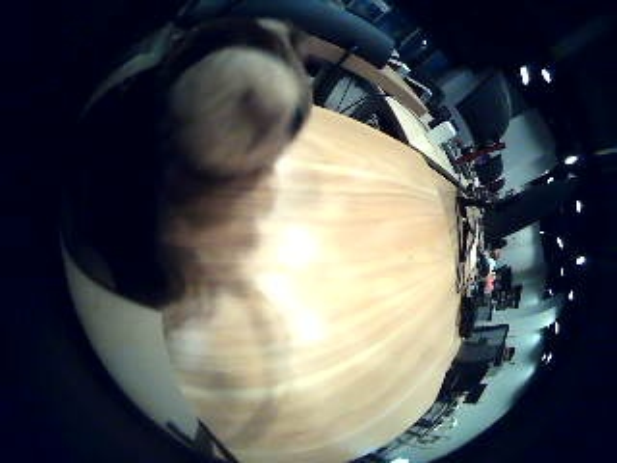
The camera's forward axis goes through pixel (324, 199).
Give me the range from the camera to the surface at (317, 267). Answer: Roughly 0.102 m from the viewpoint.
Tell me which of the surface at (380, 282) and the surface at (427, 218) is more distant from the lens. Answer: It would be the surface at (427, 218).
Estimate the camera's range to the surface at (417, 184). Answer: It's 0.218 m away.
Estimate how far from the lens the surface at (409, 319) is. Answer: That's 0.130 m.
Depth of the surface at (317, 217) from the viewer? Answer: Its depth is about 0.114 m.
